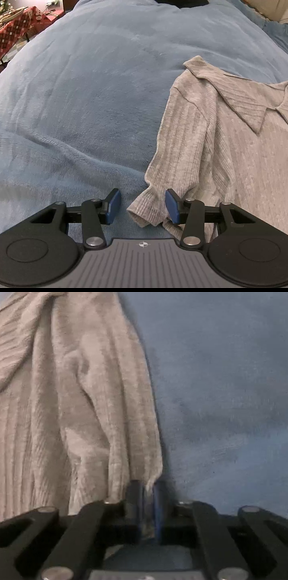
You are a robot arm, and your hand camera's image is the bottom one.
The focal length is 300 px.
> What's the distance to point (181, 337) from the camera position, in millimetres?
Looks like 222 mm.
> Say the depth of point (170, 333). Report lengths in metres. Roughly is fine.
It's 0.23 m away.
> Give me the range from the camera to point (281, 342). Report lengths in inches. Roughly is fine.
Roughly 8 in from the viewpoint.
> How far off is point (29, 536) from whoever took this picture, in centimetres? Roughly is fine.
It's 8 cm away.
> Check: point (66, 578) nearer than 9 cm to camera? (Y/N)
Y.
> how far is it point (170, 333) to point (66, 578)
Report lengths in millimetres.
They're about 201 mm apart.
